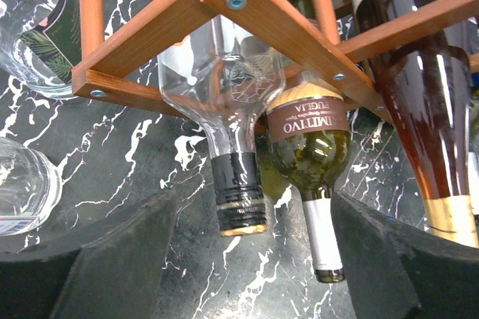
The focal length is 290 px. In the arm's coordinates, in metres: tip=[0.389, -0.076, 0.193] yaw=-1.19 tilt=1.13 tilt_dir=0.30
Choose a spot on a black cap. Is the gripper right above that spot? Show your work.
Black cap: pixel (239, 195)
Spot straight below the gripper: (248, 199)
Offset right in the picture ≈ -0.005 m
Offset up in the picture ≈ 0.002 m
Picture right, in the arm's axes = (cos(yaw), sin(yaw)) = (cos(-1.19), sin(-1.19)) = (0.372, -0.928)
Picture up, in the arm's axes = (-sin(yaw), cos(yaw)) = (0.928, 0.372)
Move = offset right · picture right + offset up · picture up = -0.005 · (0.372, -0.928) + 0.002 · (0.928, 0.372) = (0.000, 0.005) m
New position = tip + move = (0.389, -0.076) + (0.000, 0.005) = (0.389, -0.071) m
Length of the move = √(0.000² + 0.005²) = 0.005 m
Lined up (within 0.02 m)? 0.005 < 0.02, so yes
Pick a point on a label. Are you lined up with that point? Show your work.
Label: pixel (310, 114)
Spot straight below the gripper: (248, 199)
Offset right in the picture ≈ 0.054 m
Offset up in the picture ≈ 0.073 m
Picture right, in the arm's axes = (cos(yaw), sin(yaw)) = (cos(-1.19), sin(-1.19)) = (0.372, -0.928)
Picture up, in the arm's axes = (-sin(yaw), cos(yaw)) = (0.928, 0.372)
Move = offset right · picture right + offset up · picture up = 0.054 · (0.372, -0.928) + 0.073 · (0.928, 0.372) = (0.088, -0.023) m
New position = tip + move = (0.389, -0.076) + (0.088, -0.023) = (0.477, -0.099) m
Length of the move = √(0.088² + (-0.023)²) = 0.091 m
Lined up (within 0.02 m)? 0.091 ≥ 0.02, so no
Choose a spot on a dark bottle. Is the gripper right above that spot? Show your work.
Dark bottle: pixel (421, 71)
Spot straight below the gripper: (248, 199)
Offset right in the picture ≈ 0.119 m
Offset up in the picture ≈ 0.091 m
Picture right, in the arm's axes = (cos(yaw), sin(yaw)) = (cos(-1.19), sin(-1.19)) = (0.372, -0.928)
Picture up, in the arm's axes = (-sin(yaw), cos(yaw)) = (0.928, 0.372)
Move = offset right · picture right + offset up · picture up = 0.119 · (0.372, -0.928) + 0.091 · (0.928, 0.372) = (0.129, -0.077) m
New position = tip + move = (0.389, -0.076) + (0.129, -0.077) = (0.518, -0.153) m
Length of the move = √(0.129² + (-0.077)²) = 0.150 m
Lined up (within 0.02 m)? 0.150 ≥ 0.02, so no
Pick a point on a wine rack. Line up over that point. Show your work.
Wine rack: pixel (169, 18)
Spot straight below the gripper: (248, 199)
Offset right in the picture ≈ -0.044 m
Offset up in the picture ≈ 0.074 m
Picture right, in the arm's axes = (cos(yaw), sin(yaw)) = (cos(-1.19), sin(-1.19)) = (0.372, -0.928)
Picture up, in the arm's axes = (-sin(yaw), cos(yaw)) = (0.928, 0.372)
Move = offset right · picture right + offset up · picture up = -0.044 · (0.372, -0.928) + 0.074 · (0.928, 0.372) = (0.052, 0.068) m
New position = tip + move = (0.389, -0.076) + (0.052, 0.068) = (0.441, -0.008) m
Length of the move = √(0.052² + 0.068²) = 0.086 m
Already lined up (within 0.02 m)? 0.086 ≥ 0.02, so no
